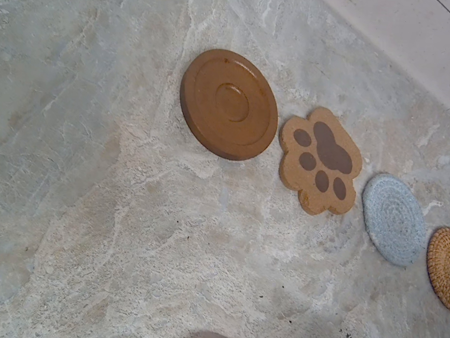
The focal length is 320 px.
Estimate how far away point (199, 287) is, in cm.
28.2
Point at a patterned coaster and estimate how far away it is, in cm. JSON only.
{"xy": [393, 217], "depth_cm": 40.2}
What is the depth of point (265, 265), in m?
0.31
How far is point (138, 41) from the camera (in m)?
0.31
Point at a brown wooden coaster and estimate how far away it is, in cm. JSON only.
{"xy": [226, 96], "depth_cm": 33.2}
